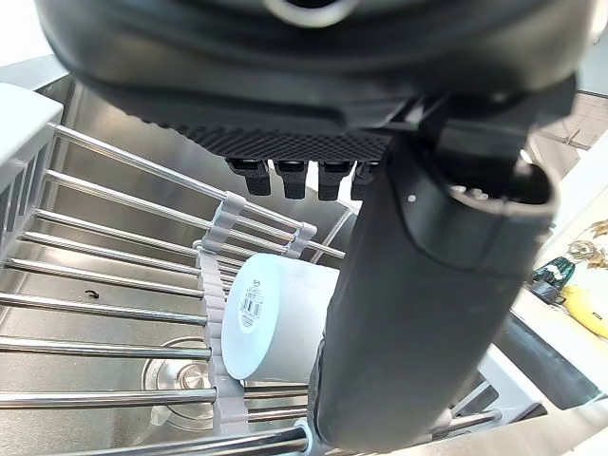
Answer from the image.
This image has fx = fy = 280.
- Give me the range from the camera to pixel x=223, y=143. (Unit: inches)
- about 3.0 inches
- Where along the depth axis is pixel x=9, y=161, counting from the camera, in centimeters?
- about 12.6 centimeters
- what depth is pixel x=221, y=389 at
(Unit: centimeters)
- about 16.2 centimeters
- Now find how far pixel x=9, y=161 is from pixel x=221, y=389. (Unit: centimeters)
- about 15.3 centimeters
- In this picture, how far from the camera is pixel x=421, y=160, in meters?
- about 0.049 meters
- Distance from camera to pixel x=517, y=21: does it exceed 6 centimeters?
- no
